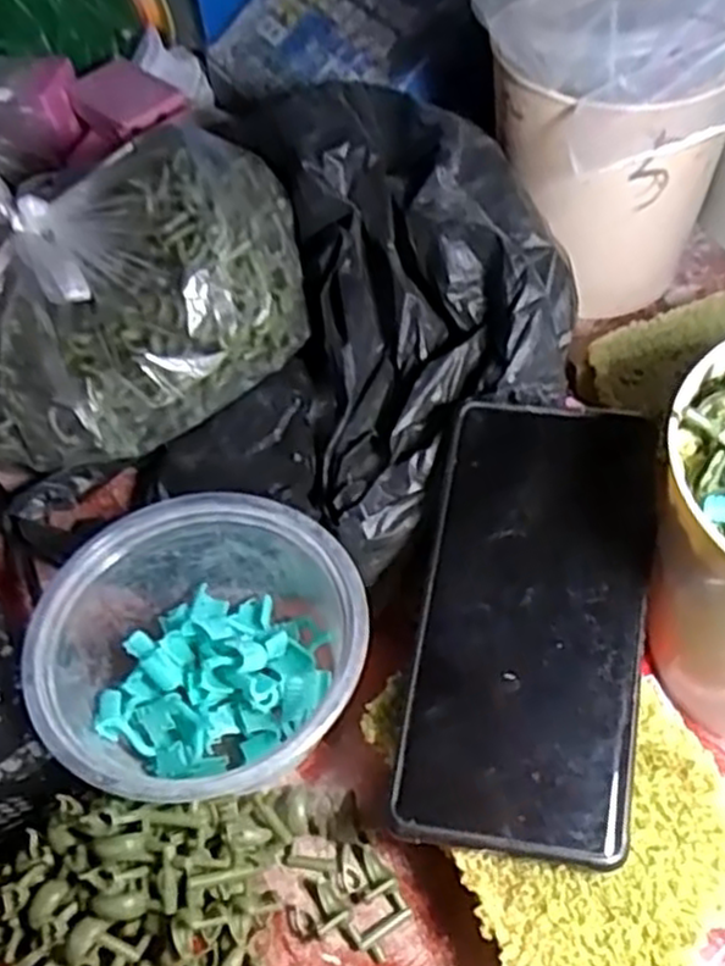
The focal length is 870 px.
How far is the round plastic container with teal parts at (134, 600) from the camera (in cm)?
32.6
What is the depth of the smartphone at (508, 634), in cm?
29.7
